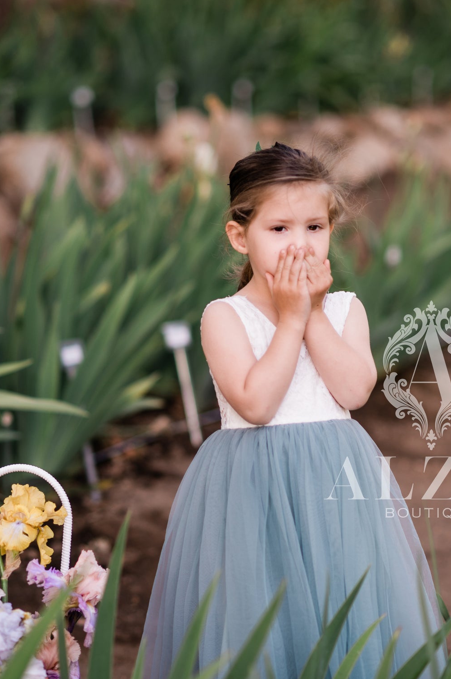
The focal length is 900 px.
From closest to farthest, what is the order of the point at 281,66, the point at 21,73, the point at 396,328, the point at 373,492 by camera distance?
1. the point at 373,492
2. the point at 396,328
3. the point at 21,73
4. the point at 281,66

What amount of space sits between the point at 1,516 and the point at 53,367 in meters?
0.94

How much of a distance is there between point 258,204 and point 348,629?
656mm

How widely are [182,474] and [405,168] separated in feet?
5.79

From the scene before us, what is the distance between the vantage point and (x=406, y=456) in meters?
2.97

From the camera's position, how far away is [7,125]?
453cm

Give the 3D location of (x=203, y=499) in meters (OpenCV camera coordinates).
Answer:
(-0.03, 0.25, 1.37)

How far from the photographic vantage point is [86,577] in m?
1.27

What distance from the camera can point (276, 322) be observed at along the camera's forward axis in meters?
1.43

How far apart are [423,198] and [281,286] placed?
2.45m

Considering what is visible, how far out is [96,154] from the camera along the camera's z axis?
422cm

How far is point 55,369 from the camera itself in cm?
222

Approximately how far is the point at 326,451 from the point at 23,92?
3.67 metres

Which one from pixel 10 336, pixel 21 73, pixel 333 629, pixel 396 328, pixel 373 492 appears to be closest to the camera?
pixel 333 629

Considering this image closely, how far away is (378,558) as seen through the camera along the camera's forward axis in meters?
1.34

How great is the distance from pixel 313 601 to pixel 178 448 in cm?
162

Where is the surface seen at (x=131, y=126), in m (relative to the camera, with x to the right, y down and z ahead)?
(-0.53, -1.20, 5.14)

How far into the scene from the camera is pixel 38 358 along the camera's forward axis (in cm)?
233

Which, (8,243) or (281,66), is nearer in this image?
(8,243)

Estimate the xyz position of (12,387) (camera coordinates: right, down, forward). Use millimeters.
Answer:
(-563, 128, 2375)

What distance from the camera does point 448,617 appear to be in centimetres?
132

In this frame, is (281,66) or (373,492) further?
(281,66)

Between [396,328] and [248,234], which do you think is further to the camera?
[396,328]
